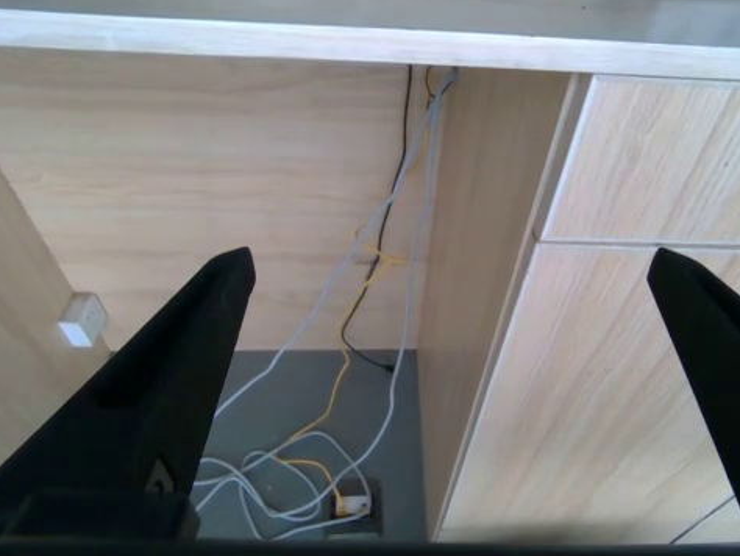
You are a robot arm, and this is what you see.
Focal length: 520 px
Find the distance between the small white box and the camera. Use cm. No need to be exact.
108cm
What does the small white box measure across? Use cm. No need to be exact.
9cm
